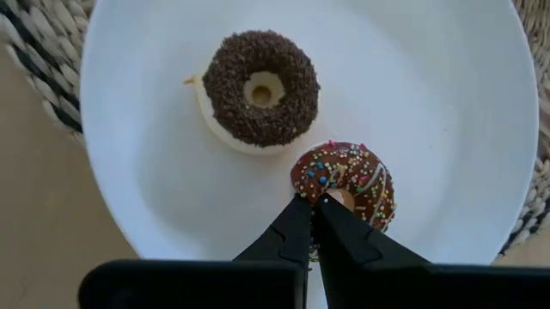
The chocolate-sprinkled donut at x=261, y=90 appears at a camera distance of 0.107 metres.
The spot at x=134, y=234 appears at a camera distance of 0.094 metres.
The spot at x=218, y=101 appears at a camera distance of 0.101 metres.
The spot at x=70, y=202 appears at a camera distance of 0.116 metres.
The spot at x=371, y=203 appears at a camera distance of 0.105 metres.
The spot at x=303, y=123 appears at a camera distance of 0.108 metres.
